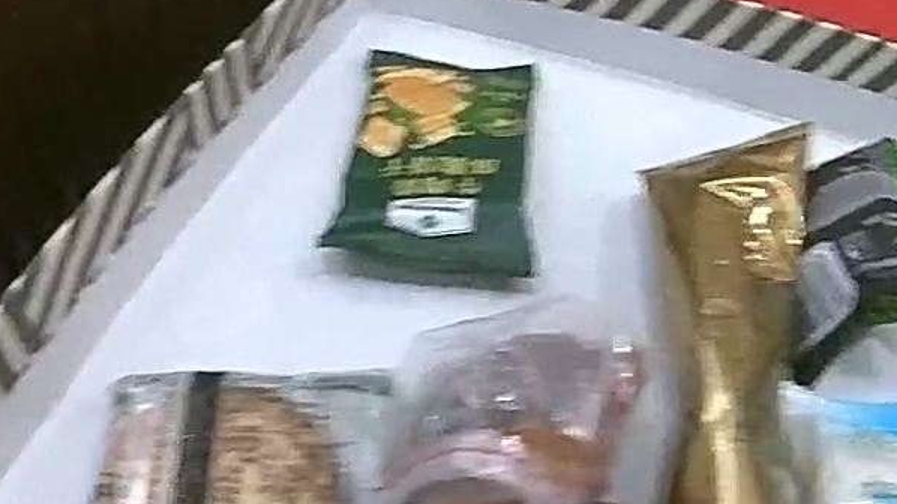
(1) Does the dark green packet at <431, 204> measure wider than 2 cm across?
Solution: yes
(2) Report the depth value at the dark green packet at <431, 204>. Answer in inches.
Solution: About 9.1 in from the camera.
